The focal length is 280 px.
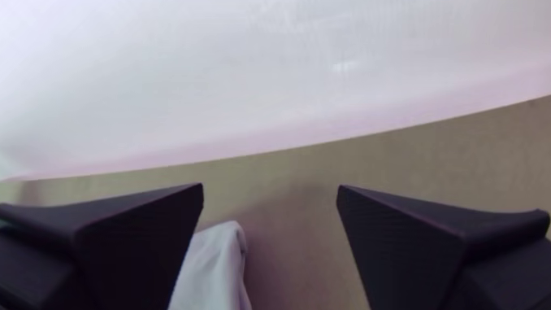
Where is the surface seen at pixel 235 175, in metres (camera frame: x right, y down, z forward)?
(-0.034, 0.018, 0.236)

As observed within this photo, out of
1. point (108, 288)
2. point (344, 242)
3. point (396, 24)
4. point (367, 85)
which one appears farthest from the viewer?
point (367, 85)

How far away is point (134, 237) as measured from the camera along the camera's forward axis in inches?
2.67

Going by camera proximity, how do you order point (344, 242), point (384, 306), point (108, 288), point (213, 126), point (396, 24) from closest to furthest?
point (108, 288) < point (384, 306) < point (396, 24) < point (344, 242) < point (213, 126)

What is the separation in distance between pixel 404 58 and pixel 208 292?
0.754ft

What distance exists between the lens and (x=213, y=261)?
201 millimetres

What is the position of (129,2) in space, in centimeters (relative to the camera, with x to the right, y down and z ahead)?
(-9.0, -9.1, 13.5)

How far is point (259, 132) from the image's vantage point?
9.74 inches

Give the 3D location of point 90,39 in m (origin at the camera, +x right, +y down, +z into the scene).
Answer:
(-0.134, -0.079, 0.156)

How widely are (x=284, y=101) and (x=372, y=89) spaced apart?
73 millimetres

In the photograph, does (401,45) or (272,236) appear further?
(272,236)

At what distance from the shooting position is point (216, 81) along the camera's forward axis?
0.204 metres

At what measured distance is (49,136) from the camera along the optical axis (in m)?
0.274

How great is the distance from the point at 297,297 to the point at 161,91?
0.190 m

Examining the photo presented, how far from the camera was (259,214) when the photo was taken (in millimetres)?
215

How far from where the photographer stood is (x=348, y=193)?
10.9 cm

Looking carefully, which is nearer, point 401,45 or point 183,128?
point 401,45

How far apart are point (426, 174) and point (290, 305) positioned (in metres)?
0.134

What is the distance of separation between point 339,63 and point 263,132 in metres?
0.092

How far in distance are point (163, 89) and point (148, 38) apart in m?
0.054

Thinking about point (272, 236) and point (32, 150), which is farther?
point (32, 150)

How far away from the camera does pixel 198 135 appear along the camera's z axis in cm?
26.2

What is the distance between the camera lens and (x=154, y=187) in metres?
0.261
